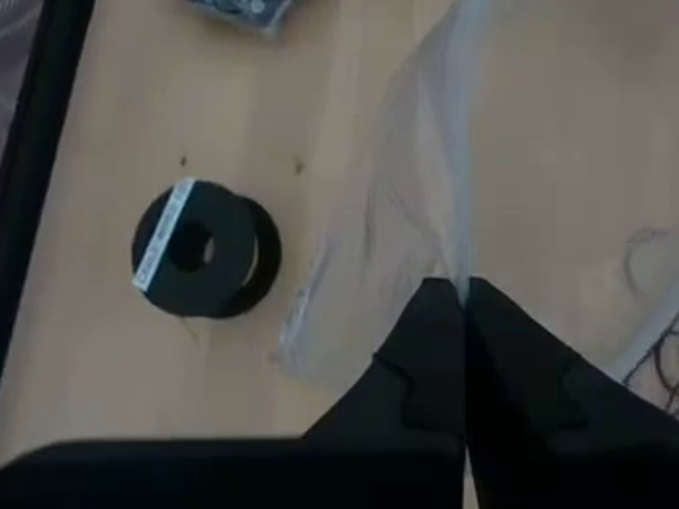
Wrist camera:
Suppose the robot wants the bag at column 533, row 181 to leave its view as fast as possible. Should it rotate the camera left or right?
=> left
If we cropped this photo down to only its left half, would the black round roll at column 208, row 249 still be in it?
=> yes
